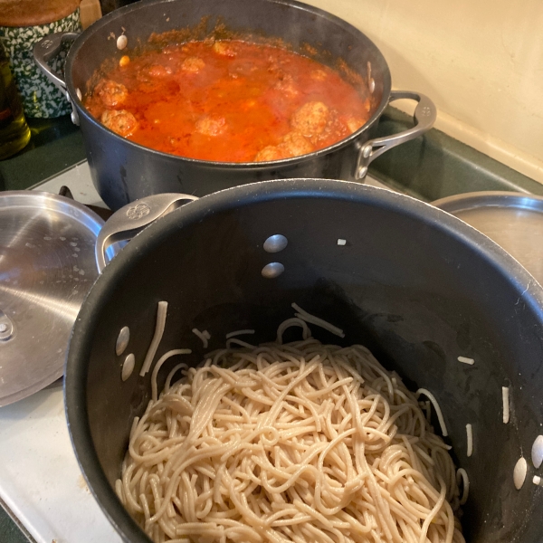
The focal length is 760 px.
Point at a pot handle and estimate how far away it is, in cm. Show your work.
Position in the image: (134, 221)
Edges: (95, 248), (189, 195)
Size in pixels = √((189 − 95)² + (248 − 195)²) = 108 px
Actual size ≈ 8.0 cm
Distance from the camera = focal length × actual size / size in pixels = 760 × 8.0 / 108 = 56.3 cm
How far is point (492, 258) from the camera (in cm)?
52.4
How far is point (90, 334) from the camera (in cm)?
48.6
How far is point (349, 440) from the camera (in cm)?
61.1
